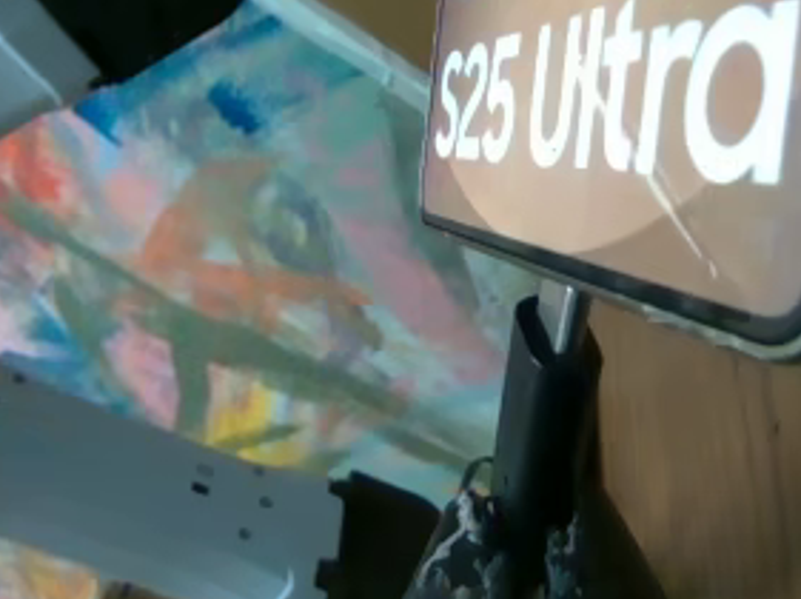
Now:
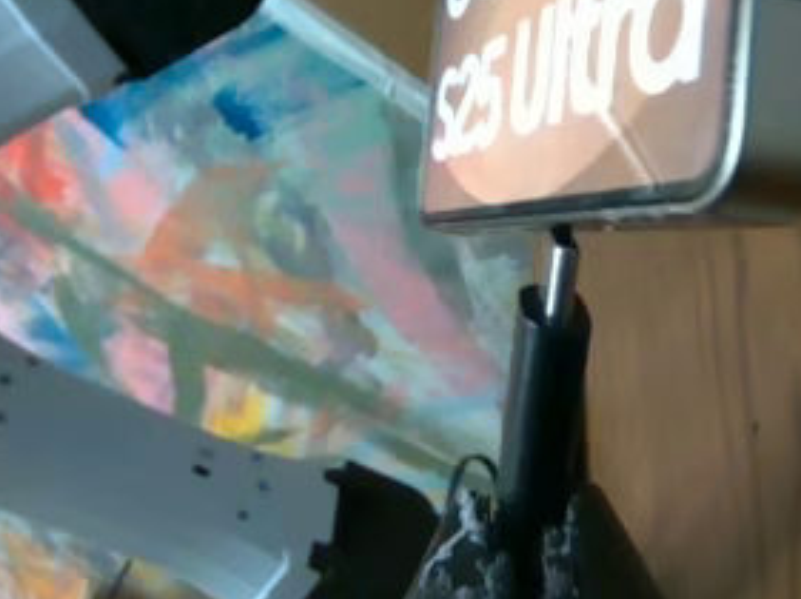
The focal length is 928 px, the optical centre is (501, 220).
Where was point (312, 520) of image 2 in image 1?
[317, 536]
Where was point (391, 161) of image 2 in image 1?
[392, 152]
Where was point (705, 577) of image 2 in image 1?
[727, 582]
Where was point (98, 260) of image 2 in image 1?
[96, 260]
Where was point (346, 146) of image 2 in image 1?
[345, 139]
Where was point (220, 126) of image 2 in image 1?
[216, 121]
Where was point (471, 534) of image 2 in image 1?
on the gripper
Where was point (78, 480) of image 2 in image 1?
[72, 501]
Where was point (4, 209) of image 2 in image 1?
out of view
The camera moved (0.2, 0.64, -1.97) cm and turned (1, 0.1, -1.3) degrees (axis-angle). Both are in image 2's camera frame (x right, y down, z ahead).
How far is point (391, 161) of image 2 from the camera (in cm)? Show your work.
In image 1: (392, 152)
Lens distortion: small
Corrected for the turn = (392, 152) rotated by (-1, -0.1, 1.3) degrees = (392, 166)
Disparity in y = 166 - 161 = 5 px, too small to triangulate
Estimated depth ≈ 100.1 cm
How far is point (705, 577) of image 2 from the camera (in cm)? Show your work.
In image 1: (727, 582)
Lens distortion: small
Corrected for the turn = (727, 582) rotated by (-1, -0.1, 1.3) degrees = (718, 606)
Disparity in y = 606 - 577 = 29 px
Pixels from centre = 606 - 220 = 386 px
Depth = (focal length * move down - pixels from centre * move ahead) / disparity = (928 * 0.64 - 386 * (-1.97)) / 29 = (593.92 - (-760.42)) / 29 = 1354.34 / 29 = 46.7 cm
